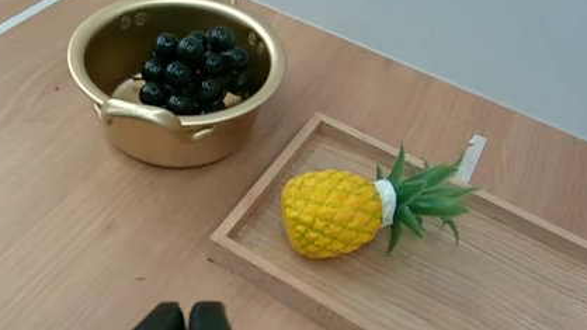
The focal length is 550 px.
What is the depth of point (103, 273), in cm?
37.0
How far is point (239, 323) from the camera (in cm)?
35.4
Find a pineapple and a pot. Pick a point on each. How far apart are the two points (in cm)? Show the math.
Pineapple: at (336, 211), depth ≈ 34.2 cm
Pot: at (111, 45), depth ≈ 46.3 cm
Offset in the image plane ≈ 21.8 cm
Depth offset = 46.3 - 34.2 = 12.1 cm
Total distance = sqrt(offset in the image plane^2 + depth offset^2) = sqrt(21.8^2 + 12.1^2) = 24.9 cm
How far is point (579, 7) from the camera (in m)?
0.444
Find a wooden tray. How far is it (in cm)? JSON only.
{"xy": [507, 320], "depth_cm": 36.5}
